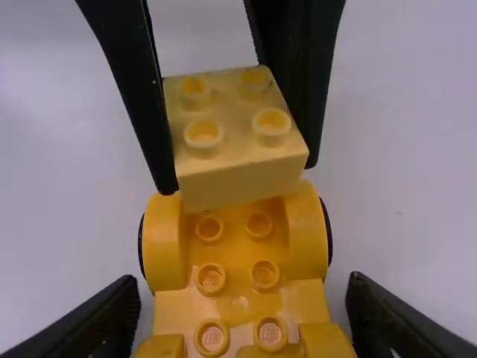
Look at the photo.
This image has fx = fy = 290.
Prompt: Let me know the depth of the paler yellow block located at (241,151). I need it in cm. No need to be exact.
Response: 7

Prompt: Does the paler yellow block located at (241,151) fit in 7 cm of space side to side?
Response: yes

